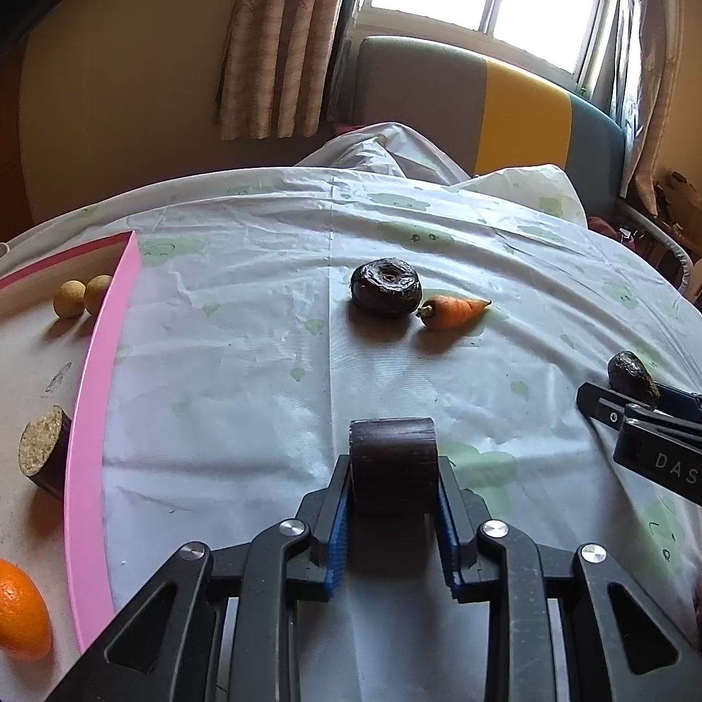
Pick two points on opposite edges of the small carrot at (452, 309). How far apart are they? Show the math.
Physical size ≈ 1.9 cm
Opposite edges: (451, 330), (454, 297)
Size in the image = √((454 - 451)² + (330 - 297)²) = 33 px
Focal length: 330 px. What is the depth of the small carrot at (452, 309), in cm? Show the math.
Distance = focal length · physical size / size in the image = 330 · 1.9 / 33 = 19.0 cm
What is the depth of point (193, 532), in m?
0.096
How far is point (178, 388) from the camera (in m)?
0.135
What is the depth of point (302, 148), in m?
0.825
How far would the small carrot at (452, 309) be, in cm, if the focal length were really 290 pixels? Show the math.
Distance = focal length · physical size / size in the image = 290 · 1.9 / 33 = 16.7 cm
